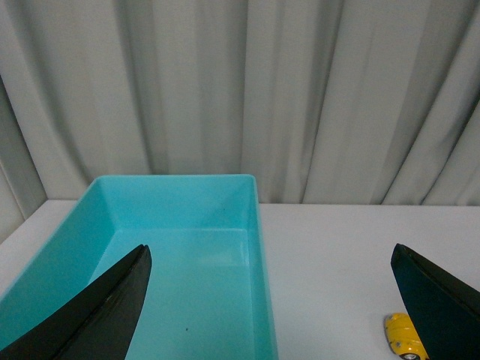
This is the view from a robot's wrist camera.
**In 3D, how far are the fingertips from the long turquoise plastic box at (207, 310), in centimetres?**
30.2

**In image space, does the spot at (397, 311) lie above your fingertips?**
no

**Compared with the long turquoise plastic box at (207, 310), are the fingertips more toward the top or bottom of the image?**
top

